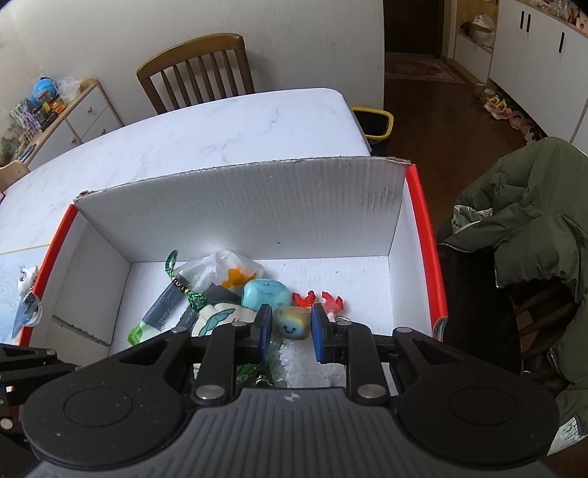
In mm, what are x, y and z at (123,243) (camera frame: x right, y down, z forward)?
(-170, -2, 242)

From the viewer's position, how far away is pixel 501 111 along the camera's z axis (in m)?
1.372

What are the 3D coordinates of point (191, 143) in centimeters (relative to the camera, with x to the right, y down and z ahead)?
(-15.3, -15.6, 38.3)

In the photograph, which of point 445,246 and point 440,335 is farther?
point 445,246

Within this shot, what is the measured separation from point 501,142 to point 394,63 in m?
1.269

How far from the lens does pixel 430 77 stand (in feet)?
5.967

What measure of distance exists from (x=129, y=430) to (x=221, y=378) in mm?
28

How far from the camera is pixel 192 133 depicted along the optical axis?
0.400 m

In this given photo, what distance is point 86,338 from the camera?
193 millimetres

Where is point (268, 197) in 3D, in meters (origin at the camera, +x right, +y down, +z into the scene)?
(-0.016, -0.032, 0.183)

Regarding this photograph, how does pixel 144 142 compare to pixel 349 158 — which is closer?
pixel 349 158

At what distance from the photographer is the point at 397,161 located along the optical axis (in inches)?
5.74

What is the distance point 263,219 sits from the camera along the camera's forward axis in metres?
0.203

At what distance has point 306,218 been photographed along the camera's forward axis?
0.199 meters

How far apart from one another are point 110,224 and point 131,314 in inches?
3.70

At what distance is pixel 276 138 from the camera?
350 mm

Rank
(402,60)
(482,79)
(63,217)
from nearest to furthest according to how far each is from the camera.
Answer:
(63,217)
(482,79)
(402,60)

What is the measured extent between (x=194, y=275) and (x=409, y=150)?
1.477 meters

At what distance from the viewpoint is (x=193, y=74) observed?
895 mm

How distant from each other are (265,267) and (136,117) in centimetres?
131.8

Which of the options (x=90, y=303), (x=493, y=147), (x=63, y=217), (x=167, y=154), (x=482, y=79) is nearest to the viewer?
(x=63, y=217)

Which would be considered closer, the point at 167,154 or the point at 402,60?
the point at 167,154

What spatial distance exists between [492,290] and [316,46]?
1.047 meters
